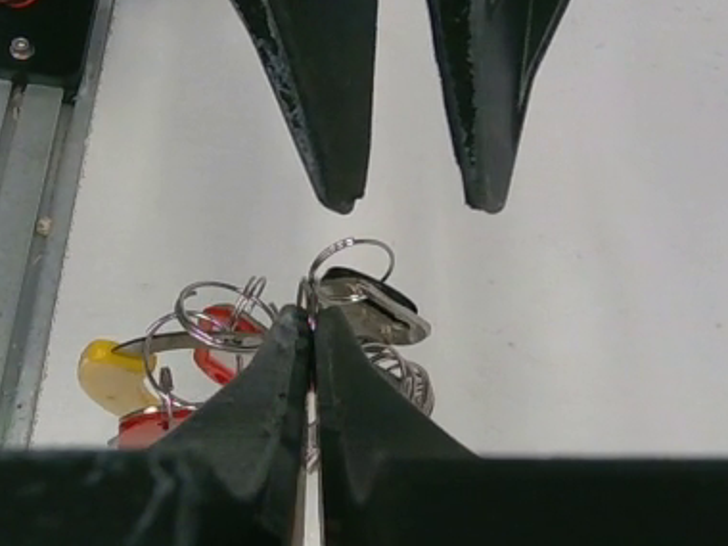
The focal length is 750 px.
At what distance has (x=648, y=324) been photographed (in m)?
0.469

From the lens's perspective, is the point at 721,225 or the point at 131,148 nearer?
the point at 131,148

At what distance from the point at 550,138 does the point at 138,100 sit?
0.894 ft

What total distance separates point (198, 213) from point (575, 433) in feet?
0.806

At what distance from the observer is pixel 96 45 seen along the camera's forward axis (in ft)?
1.480

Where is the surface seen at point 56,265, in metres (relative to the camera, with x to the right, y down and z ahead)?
(-0.166, -0.004, 0.392)

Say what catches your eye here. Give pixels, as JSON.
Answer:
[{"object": "yellow tag", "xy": [110, 376]}, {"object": "coil", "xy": [407, 386]}]

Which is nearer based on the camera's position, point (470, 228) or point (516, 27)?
point (516, 27)

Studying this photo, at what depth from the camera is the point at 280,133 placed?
1.500 feet

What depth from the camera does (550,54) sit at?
21.40 inches

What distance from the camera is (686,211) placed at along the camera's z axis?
1.687 feet

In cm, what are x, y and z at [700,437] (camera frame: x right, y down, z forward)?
(19.4, 9.5, 44.6)

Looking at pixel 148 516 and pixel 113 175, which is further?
pixel 113 175

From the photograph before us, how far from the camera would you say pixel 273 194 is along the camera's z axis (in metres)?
0.439

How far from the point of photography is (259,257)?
42.0 centimetres

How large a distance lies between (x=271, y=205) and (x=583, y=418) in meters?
0.215

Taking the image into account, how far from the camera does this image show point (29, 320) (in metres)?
0.377

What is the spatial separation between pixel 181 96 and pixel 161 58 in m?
0.031
